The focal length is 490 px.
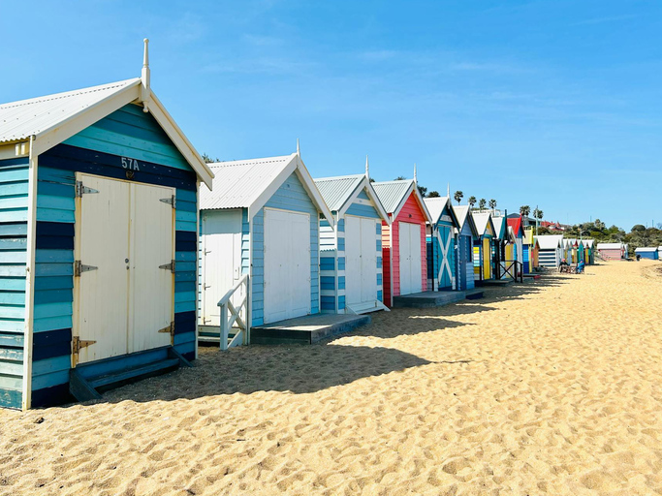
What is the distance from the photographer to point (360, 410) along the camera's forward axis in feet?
16.4

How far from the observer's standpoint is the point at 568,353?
7893 mm

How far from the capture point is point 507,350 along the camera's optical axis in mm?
8096

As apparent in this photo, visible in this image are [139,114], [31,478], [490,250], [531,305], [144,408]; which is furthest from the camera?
[490,250]

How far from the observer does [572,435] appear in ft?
14.4

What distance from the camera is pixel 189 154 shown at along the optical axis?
7.04 m

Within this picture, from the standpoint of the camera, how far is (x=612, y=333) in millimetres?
9799

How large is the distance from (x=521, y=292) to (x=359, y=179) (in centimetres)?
1143

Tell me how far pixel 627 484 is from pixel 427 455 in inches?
54.8

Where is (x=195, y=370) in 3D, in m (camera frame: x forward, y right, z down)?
(6.71, -1.85, 1.68)

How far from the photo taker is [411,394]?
18.2 feet

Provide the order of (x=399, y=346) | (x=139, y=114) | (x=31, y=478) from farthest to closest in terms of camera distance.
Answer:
(x=399, y=346)
(x=139, y=114)
(x=31, y=478)

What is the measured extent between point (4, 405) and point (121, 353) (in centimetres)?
131

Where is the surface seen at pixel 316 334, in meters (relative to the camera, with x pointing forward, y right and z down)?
(8.69, -0.26, 1.53)

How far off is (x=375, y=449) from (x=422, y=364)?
3072mm

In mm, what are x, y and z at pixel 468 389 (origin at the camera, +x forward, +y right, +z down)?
(5780, 1612, 1664)

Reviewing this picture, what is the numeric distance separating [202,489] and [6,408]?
9.63 feet

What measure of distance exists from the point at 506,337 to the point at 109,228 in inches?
280

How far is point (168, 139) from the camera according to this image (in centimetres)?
687

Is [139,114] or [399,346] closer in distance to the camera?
[139,114]

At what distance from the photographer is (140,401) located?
5267mm

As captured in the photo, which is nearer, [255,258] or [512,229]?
[255,258]

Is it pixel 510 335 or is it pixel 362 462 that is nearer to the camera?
pixel 362 462
